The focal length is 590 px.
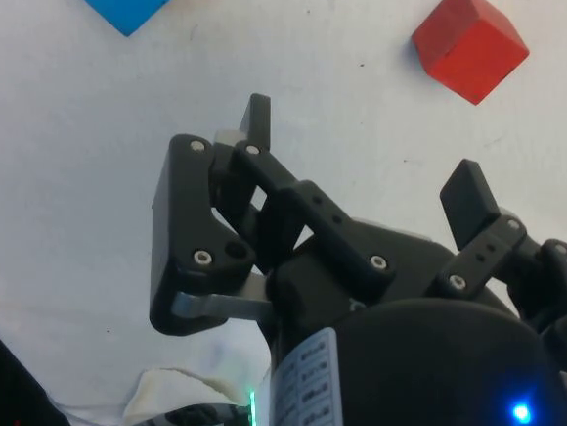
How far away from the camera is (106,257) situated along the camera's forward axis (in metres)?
0.583

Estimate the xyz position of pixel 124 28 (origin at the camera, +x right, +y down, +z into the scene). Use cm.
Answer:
(-9.6, -11.1, 36.5)

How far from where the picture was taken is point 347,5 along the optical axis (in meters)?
0.415

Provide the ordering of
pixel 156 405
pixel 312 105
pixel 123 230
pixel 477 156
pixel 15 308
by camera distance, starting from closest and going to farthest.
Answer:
pixel 312 105 < pixel 477 156 < pixel 123 230 < pixel 15 308 < pixel 156 405

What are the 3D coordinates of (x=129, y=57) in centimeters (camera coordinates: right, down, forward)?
(-11.1, -11.2, 43.4)

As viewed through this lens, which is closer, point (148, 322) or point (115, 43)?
point (115, 43)

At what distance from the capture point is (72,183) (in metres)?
0.515

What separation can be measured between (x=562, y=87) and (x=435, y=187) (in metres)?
0.129

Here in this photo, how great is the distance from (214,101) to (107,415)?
0.521m

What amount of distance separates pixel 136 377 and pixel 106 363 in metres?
0.044

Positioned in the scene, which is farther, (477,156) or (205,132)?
(477,156)

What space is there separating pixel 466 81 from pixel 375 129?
0.333 ft

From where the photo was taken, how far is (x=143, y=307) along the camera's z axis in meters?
0.643

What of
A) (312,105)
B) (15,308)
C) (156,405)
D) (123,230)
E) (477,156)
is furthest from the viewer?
(156,405)

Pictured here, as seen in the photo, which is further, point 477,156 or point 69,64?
point 477,156

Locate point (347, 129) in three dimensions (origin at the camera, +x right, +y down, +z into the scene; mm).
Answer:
(53, -68, 489)

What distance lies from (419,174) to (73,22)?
30.3cm

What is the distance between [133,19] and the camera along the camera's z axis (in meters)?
0.361

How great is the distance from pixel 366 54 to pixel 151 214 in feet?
0.791

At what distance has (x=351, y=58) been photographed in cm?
44.3

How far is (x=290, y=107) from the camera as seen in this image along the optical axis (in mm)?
471

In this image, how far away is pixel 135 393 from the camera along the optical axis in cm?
76.1

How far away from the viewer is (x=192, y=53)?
43.4 centimetres
